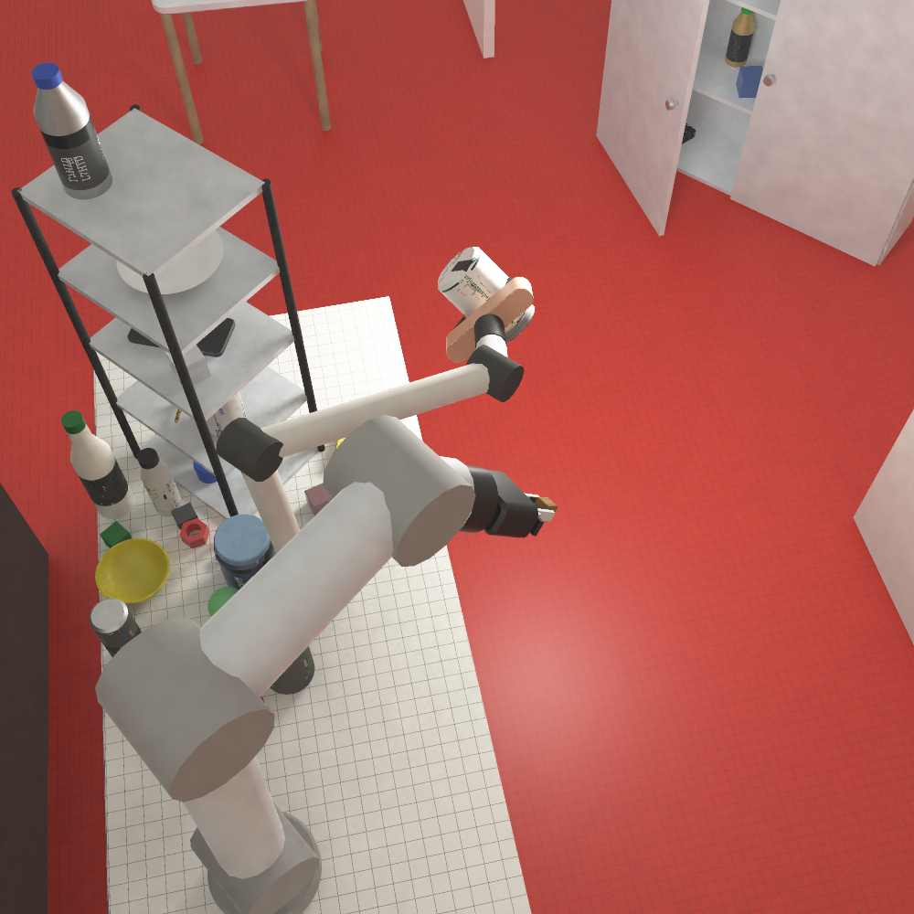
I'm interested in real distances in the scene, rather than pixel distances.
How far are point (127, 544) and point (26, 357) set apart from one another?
132.6cm

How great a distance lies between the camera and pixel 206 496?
1.751 metres

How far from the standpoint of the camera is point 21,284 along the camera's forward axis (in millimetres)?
2947

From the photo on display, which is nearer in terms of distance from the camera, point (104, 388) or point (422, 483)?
point (422, 483)

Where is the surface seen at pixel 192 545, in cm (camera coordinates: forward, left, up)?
(170.1, 41.1, -13.7)

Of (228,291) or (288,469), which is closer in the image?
(228,291)

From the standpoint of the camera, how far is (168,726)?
36.37 inches

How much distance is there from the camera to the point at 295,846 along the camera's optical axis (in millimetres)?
1326

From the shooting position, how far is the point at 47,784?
7.184 ft

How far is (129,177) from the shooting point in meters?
1.342

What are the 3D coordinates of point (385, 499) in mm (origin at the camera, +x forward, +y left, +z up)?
(1093, 72, -42)

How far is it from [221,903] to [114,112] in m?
2.639

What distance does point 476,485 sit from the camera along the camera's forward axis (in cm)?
117.9

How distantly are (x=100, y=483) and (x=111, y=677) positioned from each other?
0.756 meters

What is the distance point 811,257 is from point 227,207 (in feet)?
6.797

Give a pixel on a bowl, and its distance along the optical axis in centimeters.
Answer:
[132,570], 168.5 centimeters

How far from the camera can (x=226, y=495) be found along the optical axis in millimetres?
1632

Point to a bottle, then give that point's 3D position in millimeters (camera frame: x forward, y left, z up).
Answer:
(98, 469), at (1630, 534, -18)

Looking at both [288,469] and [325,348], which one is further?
[325,348]
